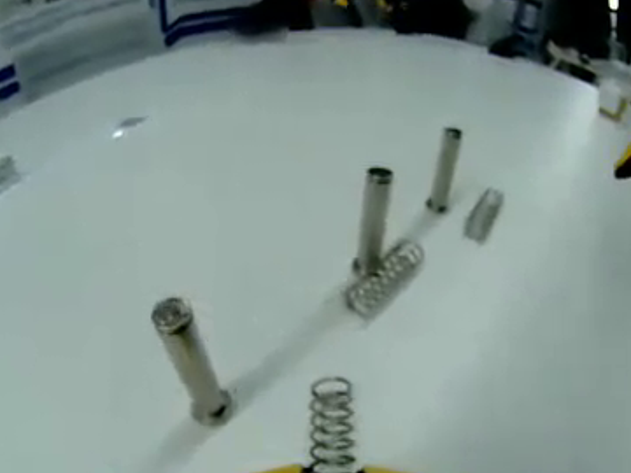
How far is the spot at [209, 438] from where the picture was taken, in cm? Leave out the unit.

11.9

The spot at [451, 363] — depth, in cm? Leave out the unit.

14.7

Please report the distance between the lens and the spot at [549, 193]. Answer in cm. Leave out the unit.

28.3

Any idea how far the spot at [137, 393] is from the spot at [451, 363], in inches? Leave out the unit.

5.3

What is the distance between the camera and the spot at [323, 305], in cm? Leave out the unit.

17.4

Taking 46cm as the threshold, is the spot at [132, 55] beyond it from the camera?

yes

